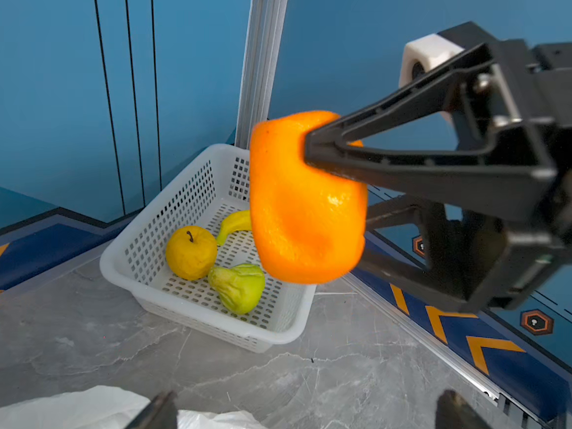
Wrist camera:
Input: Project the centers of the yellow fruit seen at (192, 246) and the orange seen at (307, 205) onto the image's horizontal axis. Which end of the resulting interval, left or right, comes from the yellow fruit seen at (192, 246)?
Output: left
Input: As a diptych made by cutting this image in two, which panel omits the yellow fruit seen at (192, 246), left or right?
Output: right
